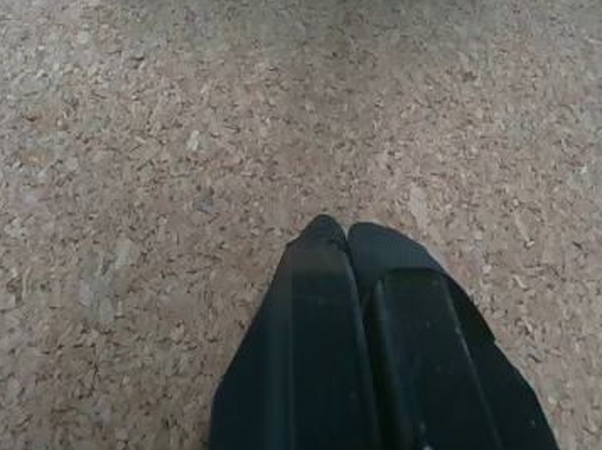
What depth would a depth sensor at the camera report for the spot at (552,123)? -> The camera is 12.9 cm from the spot at (552,123).
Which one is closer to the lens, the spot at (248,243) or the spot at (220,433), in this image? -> It's the spot at (220,433).
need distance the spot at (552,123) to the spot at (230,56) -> About 6.5 cm.
